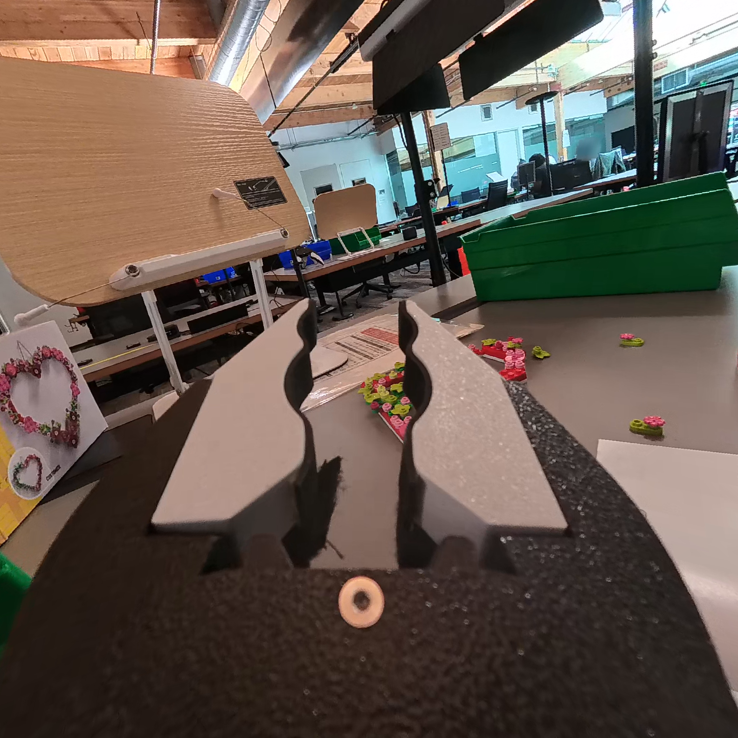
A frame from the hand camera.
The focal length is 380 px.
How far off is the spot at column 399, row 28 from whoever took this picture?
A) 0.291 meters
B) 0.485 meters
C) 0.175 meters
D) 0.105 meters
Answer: B
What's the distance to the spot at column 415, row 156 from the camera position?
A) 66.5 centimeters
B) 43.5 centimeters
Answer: A
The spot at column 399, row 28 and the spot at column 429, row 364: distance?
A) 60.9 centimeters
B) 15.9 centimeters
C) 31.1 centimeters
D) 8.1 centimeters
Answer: A
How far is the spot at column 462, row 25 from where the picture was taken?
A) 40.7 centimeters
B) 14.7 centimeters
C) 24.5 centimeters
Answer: A
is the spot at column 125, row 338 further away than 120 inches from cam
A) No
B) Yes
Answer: A
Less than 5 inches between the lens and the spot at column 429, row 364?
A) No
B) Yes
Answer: B
